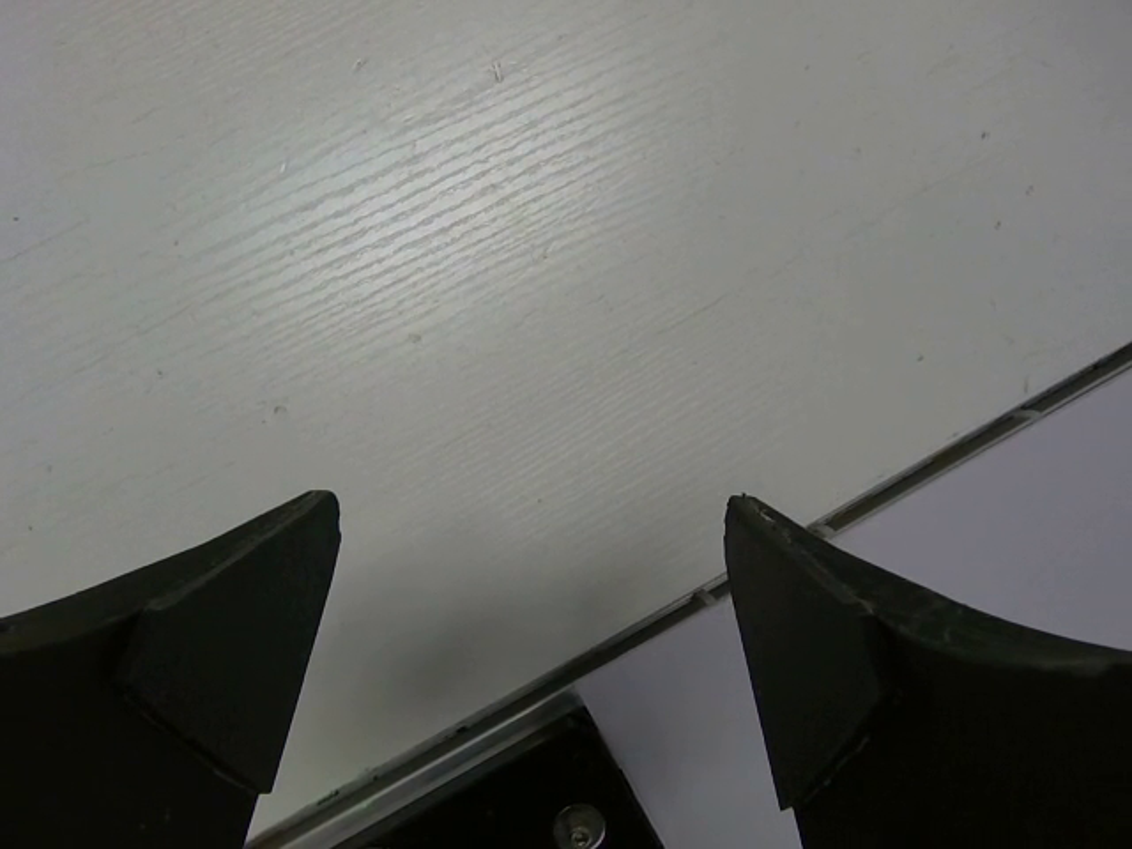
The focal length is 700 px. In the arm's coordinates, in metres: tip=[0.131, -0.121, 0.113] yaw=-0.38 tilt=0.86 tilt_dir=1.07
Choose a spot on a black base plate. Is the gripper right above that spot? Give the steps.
Black base plate: pixel (531, 796)
Going straight down, the gripper lands at: (502, 466)
Error right in the image ≈ 0.010 m
Error up in the image ≈ -0.125 m
Image right, in the arm's axes = (cos(yaw), sin(yaw)) = (cos(-0.38), sin(-0.38)) = (0.929, -0.371)
Image up, in the arm's axes = (-sin(yaw), cos(yaw)) = (0.371, 0.929)
Move = error right × image right + error up × image up = 0.010 × (0.929, -0.371) + (-0.125) × (0.371, 0.929) = (-0.037, -0.120) m
Target = tip + move = (0.131, -0.121) + (-0.037, -0.120) = (0.094, -0.241) m
Distance to move = √((-0.037)² + (-0.120)²) = 0.126 m
Lined up (within 0.02 m)? 0.126 ≥ 0.02, so no
